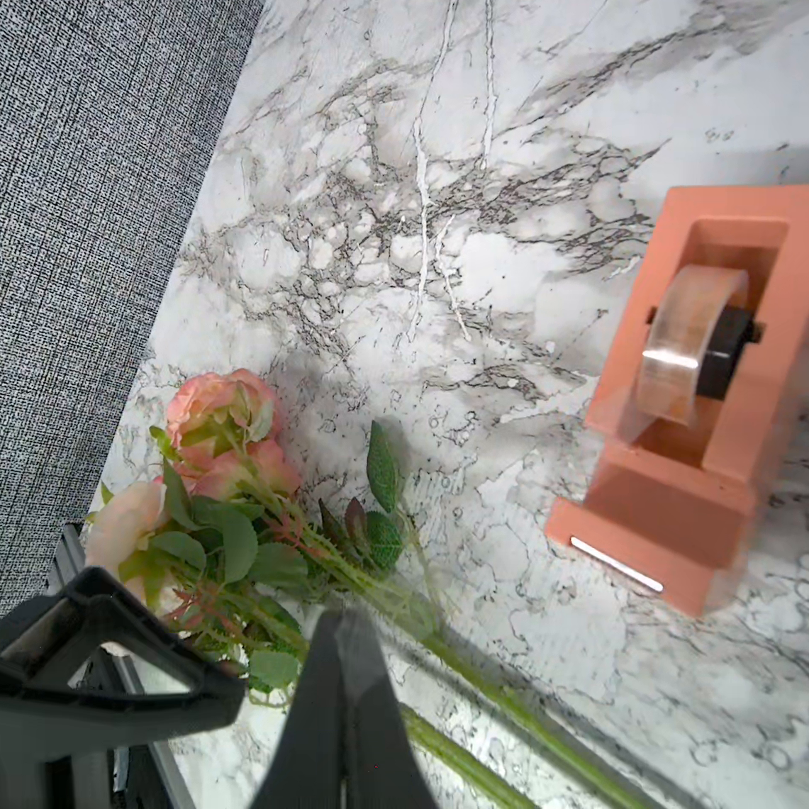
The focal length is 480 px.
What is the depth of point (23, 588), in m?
0.625
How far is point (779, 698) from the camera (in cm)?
14.9
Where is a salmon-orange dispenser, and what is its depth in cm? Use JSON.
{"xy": [742, 281], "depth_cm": 13.8}
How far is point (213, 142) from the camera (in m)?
0.675
